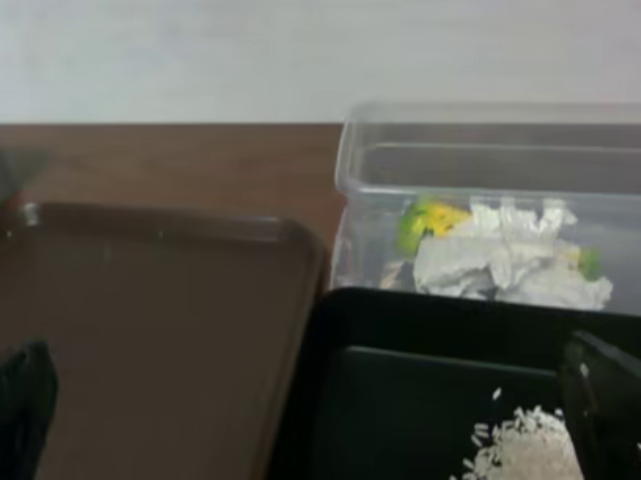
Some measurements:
the black tray @ <411, 354> left/right of gripper: right
remaining stroke from the fingertips to the black tray @ <411, 354> (millimetres): 169
